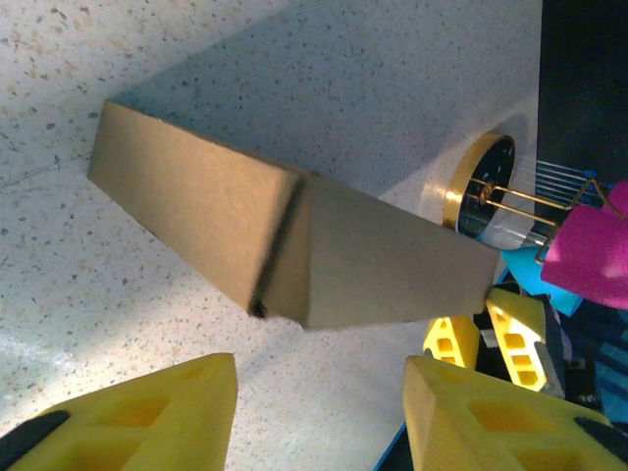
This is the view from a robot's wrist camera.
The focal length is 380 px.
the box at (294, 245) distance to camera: 10.0 centimetres
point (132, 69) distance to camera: 18.5 centimetres
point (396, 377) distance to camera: 63.2 centimetres
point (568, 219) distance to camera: 34.6 centimetres
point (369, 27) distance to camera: 28.0 centimetres
